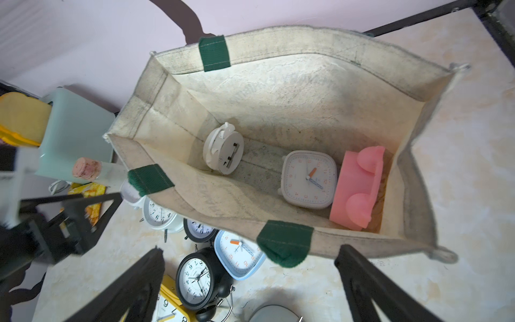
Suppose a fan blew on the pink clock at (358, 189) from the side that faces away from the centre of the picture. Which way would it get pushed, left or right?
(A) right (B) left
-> (B)
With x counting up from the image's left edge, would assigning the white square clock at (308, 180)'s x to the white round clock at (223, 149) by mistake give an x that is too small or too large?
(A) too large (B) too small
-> (A)
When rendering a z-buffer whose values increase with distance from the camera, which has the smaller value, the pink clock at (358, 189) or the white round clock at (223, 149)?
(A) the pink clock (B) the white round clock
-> (A)
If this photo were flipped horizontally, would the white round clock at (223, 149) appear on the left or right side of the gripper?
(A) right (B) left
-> (A)
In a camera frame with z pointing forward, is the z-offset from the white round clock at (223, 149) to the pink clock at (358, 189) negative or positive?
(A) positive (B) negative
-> (B)
